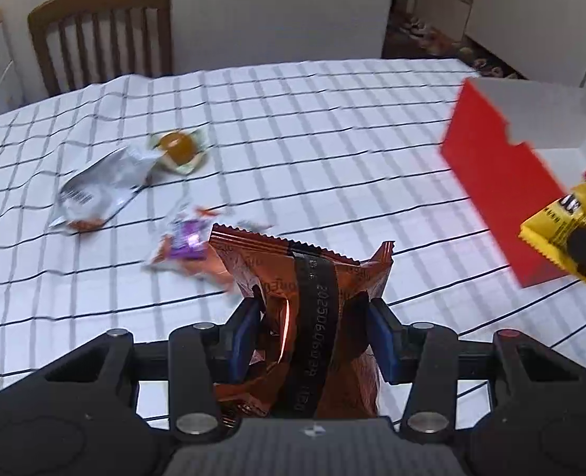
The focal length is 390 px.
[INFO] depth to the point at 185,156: 16 in
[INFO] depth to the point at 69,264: 13 in
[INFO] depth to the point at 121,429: 2 in
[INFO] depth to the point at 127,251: 13 in
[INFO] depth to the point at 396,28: 102 in
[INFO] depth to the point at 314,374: 5 in
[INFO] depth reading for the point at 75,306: 12 in
